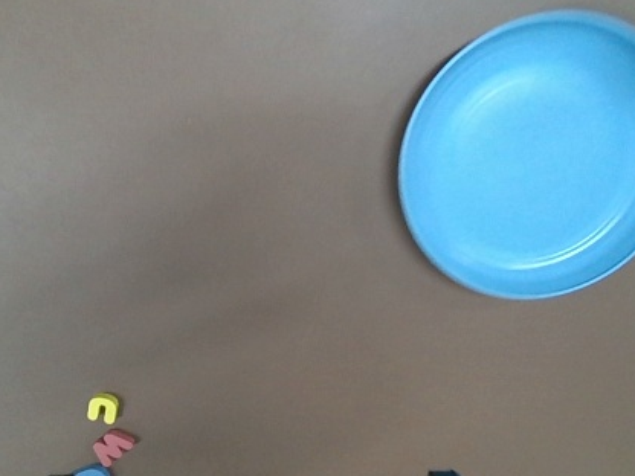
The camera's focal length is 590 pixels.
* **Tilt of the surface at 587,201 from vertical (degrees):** 87 degrees
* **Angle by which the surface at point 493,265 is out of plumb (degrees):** 66 degrees
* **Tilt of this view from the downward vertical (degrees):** 17 degrees
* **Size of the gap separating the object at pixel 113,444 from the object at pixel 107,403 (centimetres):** 1.1 cm
